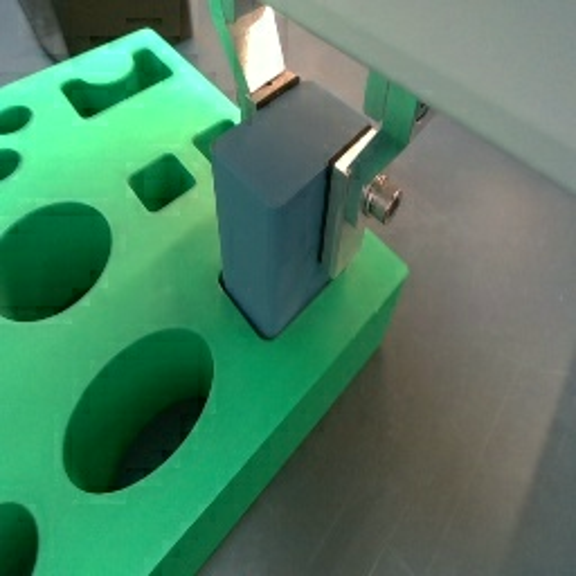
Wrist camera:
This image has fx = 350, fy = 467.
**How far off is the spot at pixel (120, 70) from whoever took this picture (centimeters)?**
Approximately 22.8 cm

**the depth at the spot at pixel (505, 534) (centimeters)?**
Approximately 15.7 cm

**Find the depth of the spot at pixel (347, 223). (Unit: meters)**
Approximately 0.121 m

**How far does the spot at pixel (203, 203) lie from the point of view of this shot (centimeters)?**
Approximately 17.5 cm

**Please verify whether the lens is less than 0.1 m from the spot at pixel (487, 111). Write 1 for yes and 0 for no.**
1

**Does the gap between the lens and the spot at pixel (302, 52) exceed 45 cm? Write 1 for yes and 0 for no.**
0

